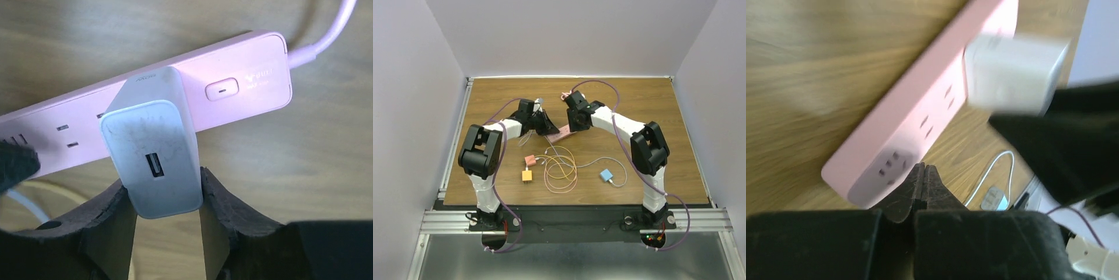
How far is the white plug at pixel (153, 146) from where the picture was taken?
(A) 5.2 cm (B) 20.4 cm (C) 10.3 cm
(C)
I'd like to know the distance between the surface at (183, 157) and the white plug at pixel (153, 146).
1.2 cm
Say the depth of the surface at (183, 157).
(A) 42.0 cm (B) 10.6 cm (C) 21.1 cm (D) 5.3 cm
(B)
what depth is the surface at (9, 219) at
(A) 105.7 cm (B) 22.6 cm (C) 48.9 cm
(B)
Let me know the depth of the surface at (297, 122).
(A) 4.2 cm (B) 19.0 cm (C) 8.9 cm (D) 40.5 cm
(B)
depth of the surface at (264, 6) relative to the surface at (156, 129), how much more
(A) 30.5 cm (B) 6.4 cm (C) 14.0 cm (D) 2.9 cm
(B)
